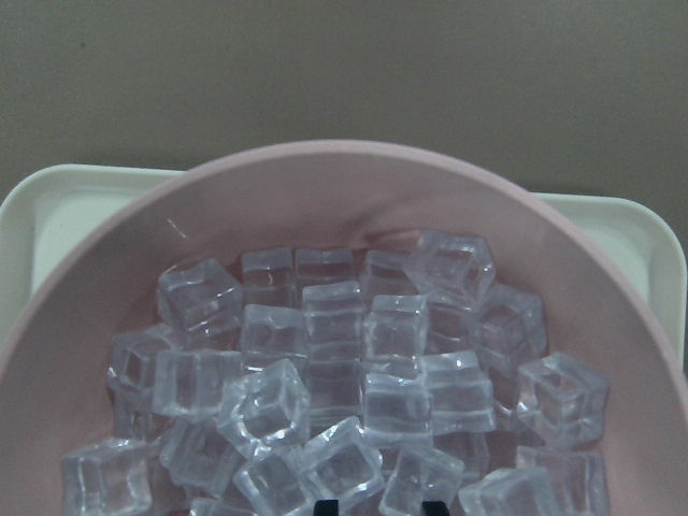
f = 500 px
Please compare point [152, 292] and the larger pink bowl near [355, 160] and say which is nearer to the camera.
the larger pink bowl near [355, 160]

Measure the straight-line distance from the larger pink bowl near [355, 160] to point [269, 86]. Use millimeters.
~119 mm

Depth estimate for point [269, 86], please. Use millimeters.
~235 mm

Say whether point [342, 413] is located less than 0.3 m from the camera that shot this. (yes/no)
yes

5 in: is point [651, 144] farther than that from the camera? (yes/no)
yes

